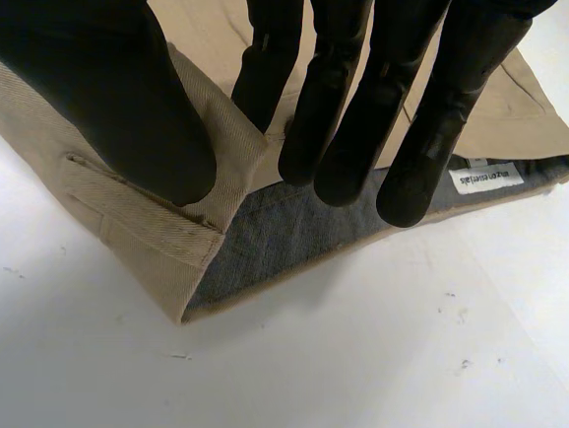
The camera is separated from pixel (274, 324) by 15.8 centimeters.
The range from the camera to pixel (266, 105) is 14.2 centimeters.
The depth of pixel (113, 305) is 13.8 centimeters.
